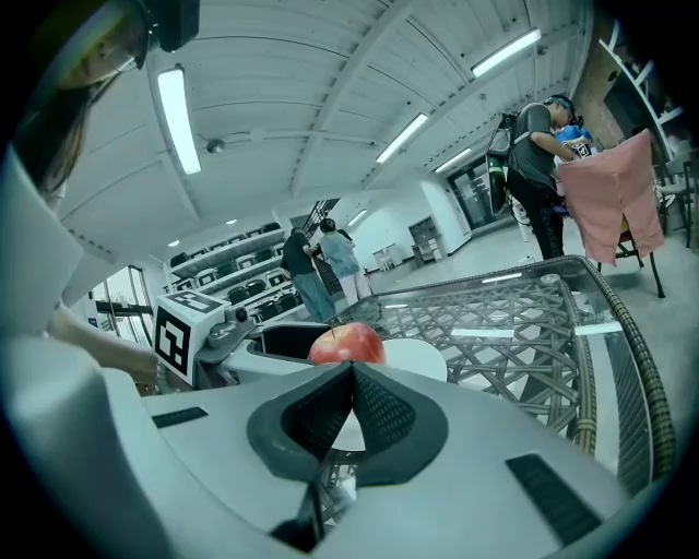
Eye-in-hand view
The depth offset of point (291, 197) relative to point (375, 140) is sixty-eight centimetres.
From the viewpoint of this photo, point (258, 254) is two hundred forty-four centimetres away.
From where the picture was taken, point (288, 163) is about two hundred forty-six centimetres away.
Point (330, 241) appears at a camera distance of two hundred ten centimetres.
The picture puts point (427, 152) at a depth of three hundred seventy centimetres.
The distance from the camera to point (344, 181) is three hundred eighty-six centimetres.
